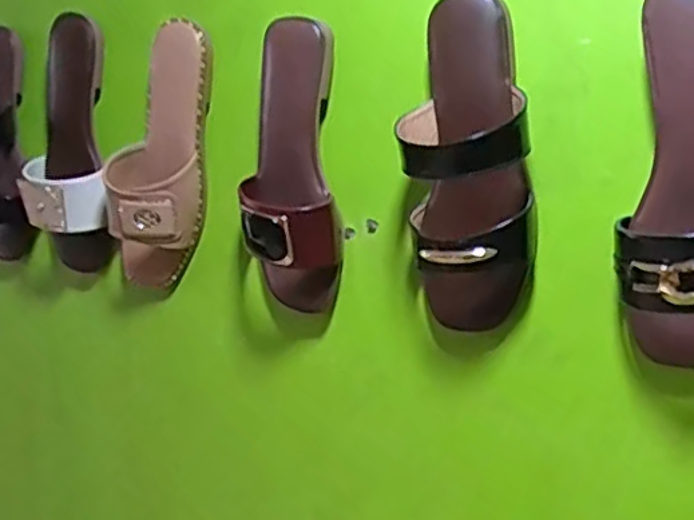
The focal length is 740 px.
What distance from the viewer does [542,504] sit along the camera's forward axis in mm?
577

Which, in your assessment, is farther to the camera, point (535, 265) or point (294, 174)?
point (294, 174)

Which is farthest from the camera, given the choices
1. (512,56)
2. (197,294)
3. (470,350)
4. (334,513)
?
(197,294)

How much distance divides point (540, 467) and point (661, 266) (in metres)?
0.199

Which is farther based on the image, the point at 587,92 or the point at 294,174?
the point at 294,174

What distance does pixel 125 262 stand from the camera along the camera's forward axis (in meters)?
0.733

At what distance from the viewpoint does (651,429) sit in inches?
20.52

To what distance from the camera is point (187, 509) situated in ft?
2.434

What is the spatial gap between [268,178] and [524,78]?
230 millimetres

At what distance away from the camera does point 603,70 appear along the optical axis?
0.517m

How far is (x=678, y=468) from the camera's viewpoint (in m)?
0.518

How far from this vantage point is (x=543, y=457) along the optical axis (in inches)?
22.33

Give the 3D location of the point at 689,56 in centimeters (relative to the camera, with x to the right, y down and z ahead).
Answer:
(21.1, -12.5, 46.0)

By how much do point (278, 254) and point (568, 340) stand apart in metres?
0.233

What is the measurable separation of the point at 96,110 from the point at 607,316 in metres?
0.527

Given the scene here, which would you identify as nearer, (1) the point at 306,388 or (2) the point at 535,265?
(2) the point at 535,265

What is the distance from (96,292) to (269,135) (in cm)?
29.2

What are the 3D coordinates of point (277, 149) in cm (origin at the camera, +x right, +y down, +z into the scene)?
(-5.9, -9.4, 62.7)

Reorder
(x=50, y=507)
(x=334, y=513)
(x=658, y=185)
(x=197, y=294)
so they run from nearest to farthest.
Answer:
(x=658, y=185), (x=334, y=513), (x=197, y=294), (x=50, y=507)

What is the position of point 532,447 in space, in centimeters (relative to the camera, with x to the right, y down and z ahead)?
(14.2, 14.3, 57.1)

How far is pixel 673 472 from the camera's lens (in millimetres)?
521

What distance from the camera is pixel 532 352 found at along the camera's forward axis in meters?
0.554

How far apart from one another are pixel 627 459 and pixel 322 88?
1.198 ft
